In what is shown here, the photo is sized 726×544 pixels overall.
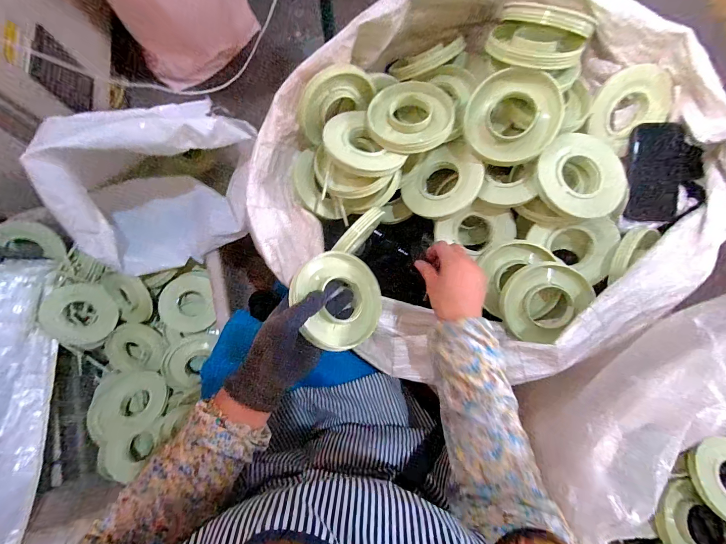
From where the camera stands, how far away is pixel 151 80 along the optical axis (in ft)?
3.524

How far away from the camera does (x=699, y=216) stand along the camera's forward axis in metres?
0.471

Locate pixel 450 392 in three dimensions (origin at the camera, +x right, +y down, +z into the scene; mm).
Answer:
(109, 150, 384)

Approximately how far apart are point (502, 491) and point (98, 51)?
1362 millimetres

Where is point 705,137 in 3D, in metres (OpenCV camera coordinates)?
(0.522, -0.206, 0.472)

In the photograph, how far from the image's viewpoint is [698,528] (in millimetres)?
513

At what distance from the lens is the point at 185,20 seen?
93.4 cm

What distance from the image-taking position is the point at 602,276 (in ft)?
1.566

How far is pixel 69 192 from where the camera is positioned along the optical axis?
0.494 meters

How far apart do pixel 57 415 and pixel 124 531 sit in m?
0.538

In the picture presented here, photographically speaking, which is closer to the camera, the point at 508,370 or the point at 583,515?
the point at 583,515

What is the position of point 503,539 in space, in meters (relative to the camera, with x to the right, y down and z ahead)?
(0.124, 0.236, 0.272)

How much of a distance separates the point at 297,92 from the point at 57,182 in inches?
15.45

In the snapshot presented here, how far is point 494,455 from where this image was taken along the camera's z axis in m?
0.329

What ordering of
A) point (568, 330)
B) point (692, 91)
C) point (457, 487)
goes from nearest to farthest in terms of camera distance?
point (457, 487), point (568, 330), point (692, 91)

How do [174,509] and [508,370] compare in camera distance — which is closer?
[174,509]

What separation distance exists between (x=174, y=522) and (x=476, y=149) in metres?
0.592

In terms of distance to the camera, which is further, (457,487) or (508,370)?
(508,370)

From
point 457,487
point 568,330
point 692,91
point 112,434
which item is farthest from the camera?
point 112,434

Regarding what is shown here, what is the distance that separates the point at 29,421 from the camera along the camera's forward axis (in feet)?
1.941

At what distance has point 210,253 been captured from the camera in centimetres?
65.5

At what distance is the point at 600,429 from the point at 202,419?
420 mm

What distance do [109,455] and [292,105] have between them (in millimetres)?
802
